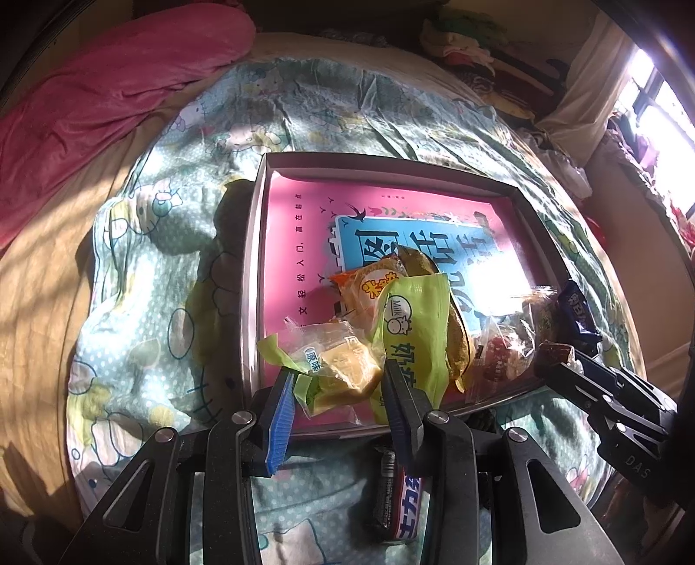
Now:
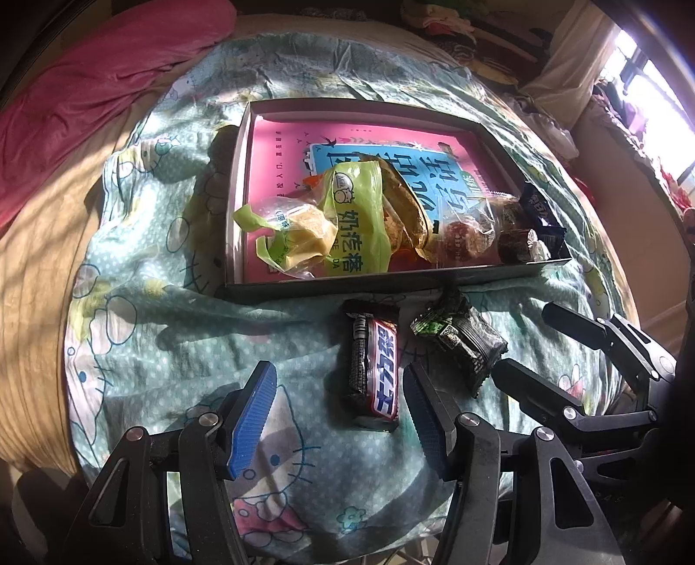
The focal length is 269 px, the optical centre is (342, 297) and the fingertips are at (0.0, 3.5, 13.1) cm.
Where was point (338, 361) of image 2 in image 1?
[364, 494]
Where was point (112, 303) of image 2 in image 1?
[114, 417]
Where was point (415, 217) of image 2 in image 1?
[459, 340]
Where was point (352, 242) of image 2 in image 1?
[405, 380]
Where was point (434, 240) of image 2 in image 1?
[473, 365]
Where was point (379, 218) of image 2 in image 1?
[439, 351]
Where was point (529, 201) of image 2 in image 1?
[568, 300]
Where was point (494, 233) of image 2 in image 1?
[534, 350]
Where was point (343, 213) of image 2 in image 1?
[396, 346]
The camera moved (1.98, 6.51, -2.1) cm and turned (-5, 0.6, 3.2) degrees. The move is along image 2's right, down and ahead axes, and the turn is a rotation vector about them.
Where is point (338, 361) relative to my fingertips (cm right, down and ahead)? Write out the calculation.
Match in image 1: (364, 494)
Lens distortion: too large to triangulate
Estimated depth ≈ 15.8 cm
Right of the camera = (x - centre x) × depth / focal length = (338 - 342) × 15.8 / 269 = -0.2 cm
Down from the camera = (y - centre y) × depth / focal length = (361 - 297) × 15.8 / 269 = 3.8 cm
From the fingertips = (right, down, depth) - fingertips = (-0.2, 3.8, 15.8) - (0.0, 3.5, 13.1) = (-0.2, 0.3, 2.7) cm
Is that point where the fingertips would close? no
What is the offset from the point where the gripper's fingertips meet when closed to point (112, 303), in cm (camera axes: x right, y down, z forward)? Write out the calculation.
Match in image 1: (114, 417)
Lens distortion: too large to triangulate
Estimated depth ≈ 13.2 cm
Right of the camera ≈ -15.5 cm
Down from the camera ≈ 0.4 cm
From the fingertips = (right, down, depth) - fingertips = (-15.5, 0.4, 13.2) - (0.0, 3.5, 13.1) = (-15.5, -3.1, 0.1) cm
Is that point where the fingertips would close? no
